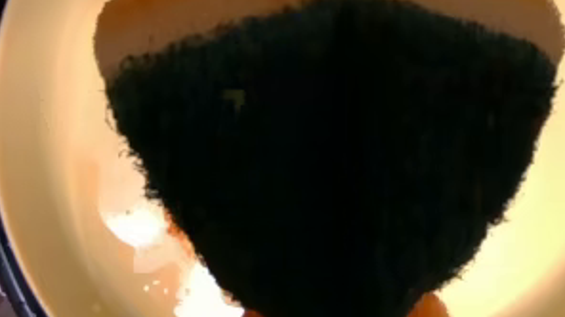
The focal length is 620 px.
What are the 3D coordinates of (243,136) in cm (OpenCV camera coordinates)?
(-0.4, -0.2, 6.6)

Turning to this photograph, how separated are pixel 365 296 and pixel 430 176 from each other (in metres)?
0.016

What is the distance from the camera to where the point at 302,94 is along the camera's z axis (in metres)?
0.065

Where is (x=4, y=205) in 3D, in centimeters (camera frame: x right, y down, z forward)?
(-6.4, 1.1, 15.1)

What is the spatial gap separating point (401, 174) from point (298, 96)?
0.047 ft

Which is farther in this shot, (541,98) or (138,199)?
(138,199)

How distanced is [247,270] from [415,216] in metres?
0.020

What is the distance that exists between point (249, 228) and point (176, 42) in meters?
0.022

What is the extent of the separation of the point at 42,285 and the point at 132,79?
0.364ft

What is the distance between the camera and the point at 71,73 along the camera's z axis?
0.519 ft

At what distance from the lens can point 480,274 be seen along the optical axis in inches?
7.54

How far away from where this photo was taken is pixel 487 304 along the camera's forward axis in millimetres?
195

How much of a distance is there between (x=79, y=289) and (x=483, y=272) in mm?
117

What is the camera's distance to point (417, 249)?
0.232ft

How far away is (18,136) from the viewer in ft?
0.499

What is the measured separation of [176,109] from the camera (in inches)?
2.53

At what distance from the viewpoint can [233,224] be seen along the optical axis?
70 millimetres

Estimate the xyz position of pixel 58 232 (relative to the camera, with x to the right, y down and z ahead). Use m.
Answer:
(-0.057, 0.018, 0.165)

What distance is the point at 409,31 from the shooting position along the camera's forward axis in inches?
2.47
